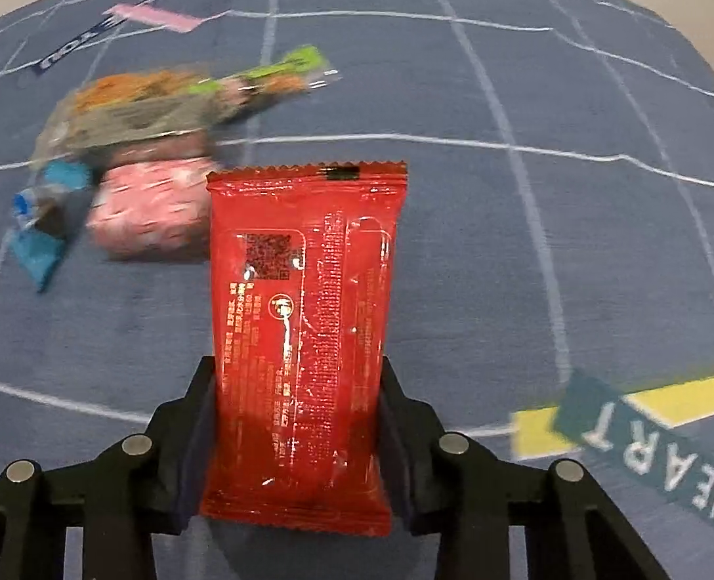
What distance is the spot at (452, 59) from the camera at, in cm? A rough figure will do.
21 cm.
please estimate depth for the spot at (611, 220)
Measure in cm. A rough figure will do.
17 cm.
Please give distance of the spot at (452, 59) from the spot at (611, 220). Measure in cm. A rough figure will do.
13 cm.
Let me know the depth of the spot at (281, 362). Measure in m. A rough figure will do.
0.10 m.
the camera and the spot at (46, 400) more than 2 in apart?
Yes.
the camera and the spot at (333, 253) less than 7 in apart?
Yes.
